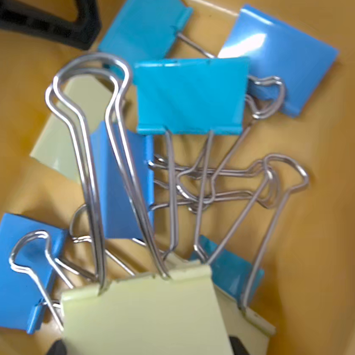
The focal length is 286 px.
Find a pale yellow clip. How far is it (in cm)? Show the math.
Location: (144, 318)
Edge pixels: (65, 346), (224, 320)
Size in the image = sqrt((224 - 65)^2 + (346 - 320)^2) = 161 px
True size ≈ 5.0 cm
Depth = focal length * true size / size in the image = 286 * 5.0 / 161 = 8.9 cm
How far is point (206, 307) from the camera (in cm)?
8.8
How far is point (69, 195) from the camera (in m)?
0.16
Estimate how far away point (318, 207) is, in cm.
13.4
